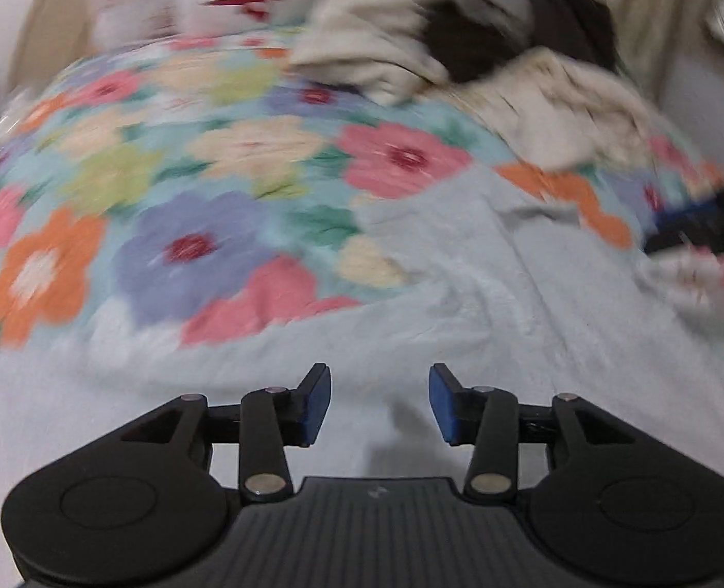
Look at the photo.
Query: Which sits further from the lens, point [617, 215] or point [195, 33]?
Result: Point [195, 33]
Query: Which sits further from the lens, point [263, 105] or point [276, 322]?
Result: Point [263, 105]
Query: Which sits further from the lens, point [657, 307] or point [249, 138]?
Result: Point [249, 138]
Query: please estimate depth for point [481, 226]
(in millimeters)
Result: Roughly 347 millimeters
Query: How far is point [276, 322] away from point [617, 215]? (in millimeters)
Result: Roughly 401 millimeters
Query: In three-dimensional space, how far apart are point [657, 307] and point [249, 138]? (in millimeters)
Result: Roughly 494 millimeters
